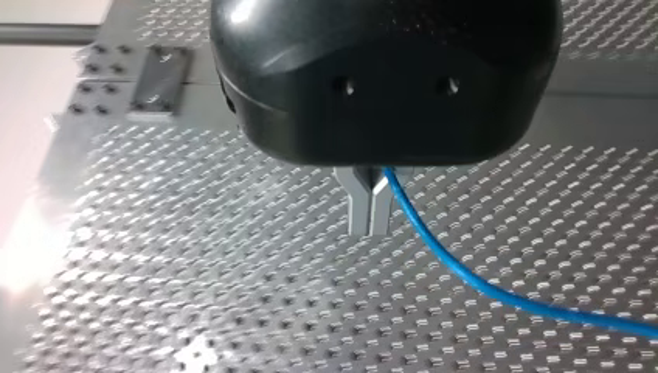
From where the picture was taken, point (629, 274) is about 394 mm away.
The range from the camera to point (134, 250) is 434 mm.
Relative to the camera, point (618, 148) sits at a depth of 452 mm.
